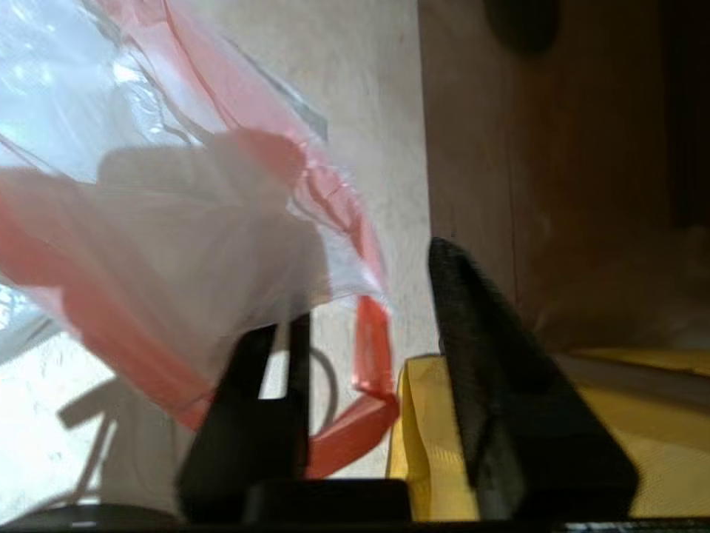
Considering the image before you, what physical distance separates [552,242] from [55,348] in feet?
1.351

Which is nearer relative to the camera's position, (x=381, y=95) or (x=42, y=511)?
(x=42, y=511)

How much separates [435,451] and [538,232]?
8.97 inches

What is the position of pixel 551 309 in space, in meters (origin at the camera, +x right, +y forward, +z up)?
(0.182, 0.453, -0.040)

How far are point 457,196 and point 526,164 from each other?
0.082 metres

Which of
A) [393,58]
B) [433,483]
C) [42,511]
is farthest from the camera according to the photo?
[393,58]

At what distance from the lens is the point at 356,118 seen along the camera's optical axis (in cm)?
37.6

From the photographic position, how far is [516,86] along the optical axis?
441 millimetres

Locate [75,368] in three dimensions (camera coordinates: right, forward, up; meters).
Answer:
(-0.176, 0.290, -0.064)

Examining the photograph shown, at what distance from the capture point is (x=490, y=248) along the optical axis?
43.3 centimetres

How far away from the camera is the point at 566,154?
1.514ft

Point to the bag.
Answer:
(104, 222)

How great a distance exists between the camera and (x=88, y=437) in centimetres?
29.3

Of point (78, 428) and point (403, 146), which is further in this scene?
point (403, 146)

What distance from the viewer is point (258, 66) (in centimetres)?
34.2

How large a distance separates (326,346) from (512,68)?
0.300m

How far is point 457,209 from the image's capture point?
0.418 meters

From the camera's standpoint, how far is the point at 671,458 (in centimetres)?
20.1
